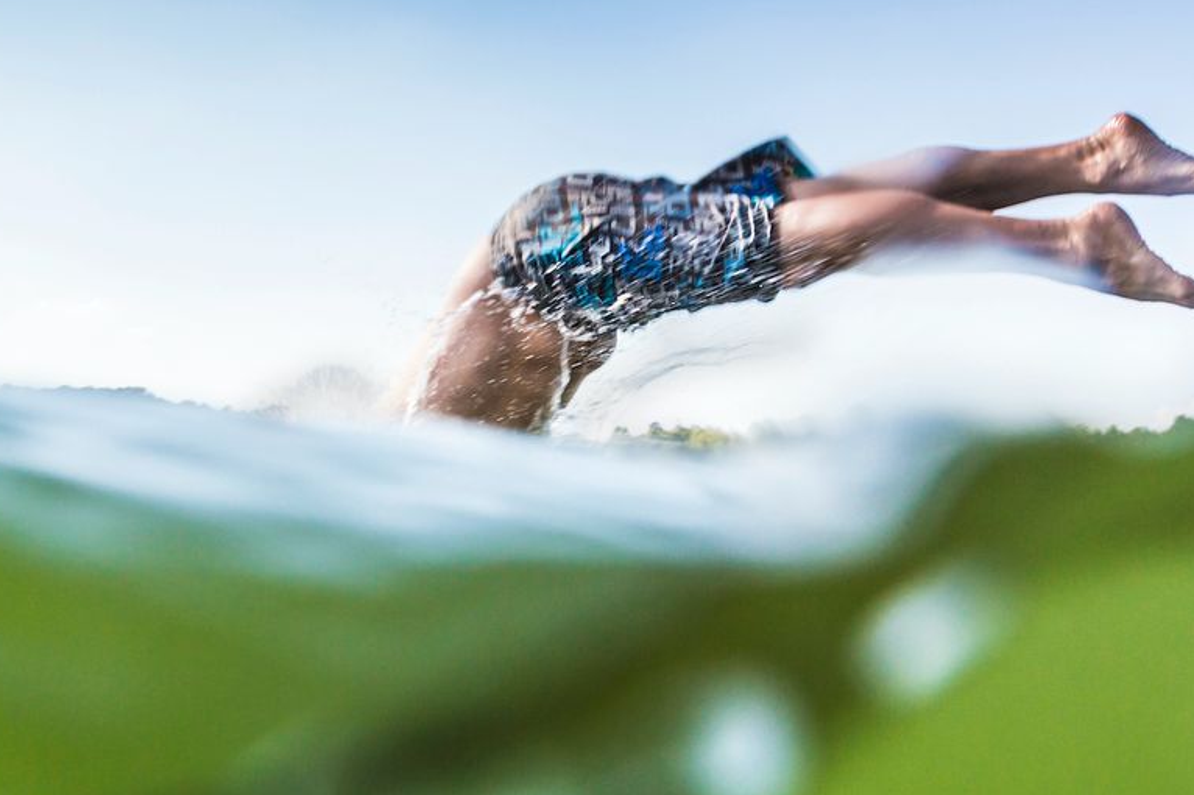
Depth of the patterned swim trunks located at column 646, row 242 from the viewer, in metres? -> Its depth is about 2.090 m.
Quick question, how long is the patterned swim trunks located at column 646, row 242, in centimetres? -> Estimated 46.0 cm.
